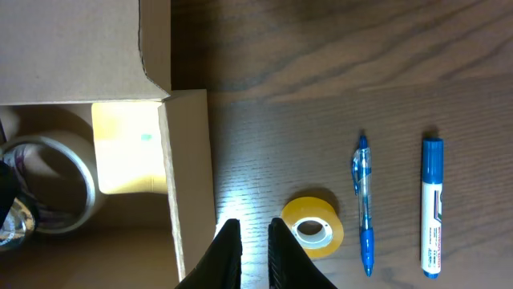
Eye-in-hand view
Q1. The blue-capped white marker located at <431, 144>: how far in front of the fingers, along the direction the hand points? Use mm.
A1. About 125 millimetres.

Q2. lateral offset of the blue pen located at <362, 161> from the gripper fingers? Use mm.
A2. 93 millimetres right, roughly.

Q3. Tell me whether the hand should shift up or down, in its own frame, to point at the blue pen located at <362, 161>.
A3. To aim directly at the blue pen located at <362, 161>, the end effector must shift, in its own frame, down.

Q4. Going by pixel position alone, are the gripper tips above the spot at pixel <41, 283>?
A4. Yes.

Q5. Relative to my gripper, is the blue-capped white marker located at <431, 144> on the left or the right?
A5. For the blue-capped white marker located at <431, 144>, it's right.

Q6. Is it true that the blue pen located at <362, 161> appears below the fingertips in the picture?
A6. No.

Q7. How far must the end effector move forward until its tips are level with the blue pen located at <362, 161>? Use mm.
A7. It's 127 millimetres.

